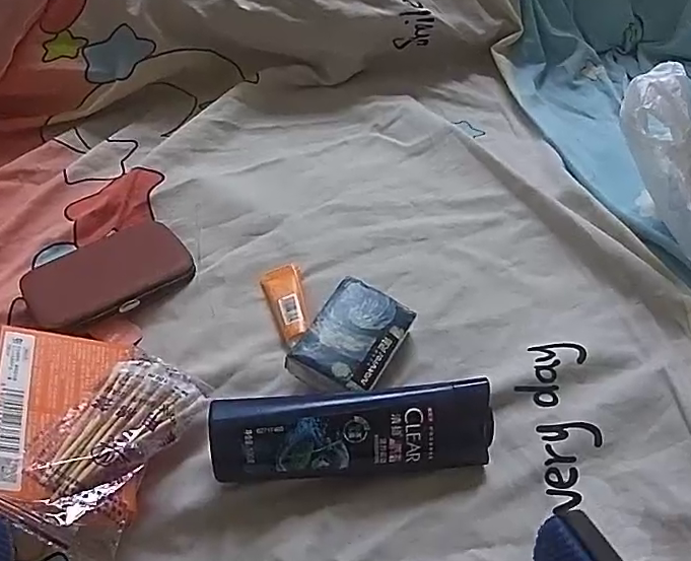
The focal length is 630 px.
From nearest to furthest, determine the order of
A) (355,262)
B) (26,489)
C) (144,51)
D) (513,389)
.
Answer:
(26,489), (513,389), (355,262), (144,51)

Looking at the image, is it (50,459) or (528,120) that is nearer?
(50,459)

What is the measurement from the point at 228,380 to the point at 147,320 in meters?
0.071

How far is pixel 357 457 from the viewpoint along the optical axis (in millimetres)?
284

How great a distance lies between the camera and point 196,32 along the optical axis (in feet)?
1.573

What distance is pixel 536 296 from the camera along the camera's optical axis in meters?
0.372

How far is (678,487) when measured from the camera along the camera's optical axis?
11.30 inches

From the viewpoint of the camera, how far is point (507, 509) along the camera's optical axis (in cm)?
28.5

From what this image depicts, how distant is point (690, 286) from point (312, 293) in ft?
0.800

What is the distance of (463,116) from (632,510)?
32.6cm

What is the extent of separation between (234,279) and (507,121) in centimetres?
26.0

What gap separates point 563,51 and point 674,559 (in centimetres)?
43.8

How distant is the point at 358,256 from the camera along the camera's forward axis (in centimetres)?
39.2

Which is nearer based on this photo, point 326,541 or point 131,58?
point 326,541

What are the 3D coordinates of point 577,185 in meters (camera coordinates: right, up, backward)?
(0.163, 0.068, -0.414)

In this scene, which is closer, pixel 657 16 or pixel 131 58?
pixel 131 58

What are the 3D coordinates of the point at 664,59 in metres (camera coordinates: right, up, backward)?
(0.331, 0.231, -0.555)

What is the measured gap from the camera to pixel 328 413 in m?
0.284

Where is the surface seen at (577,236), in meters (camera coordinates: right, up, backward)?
(0.153, 0.030, -0.390)

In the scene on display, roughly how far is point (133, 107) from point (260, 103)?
0.376 ft

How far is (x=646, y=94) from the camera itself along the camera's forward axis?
34.6 centimetres

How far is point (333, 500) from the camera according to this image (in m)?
0.289

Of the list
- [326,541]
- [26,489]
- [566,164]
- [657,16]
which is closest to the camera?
[26,489]
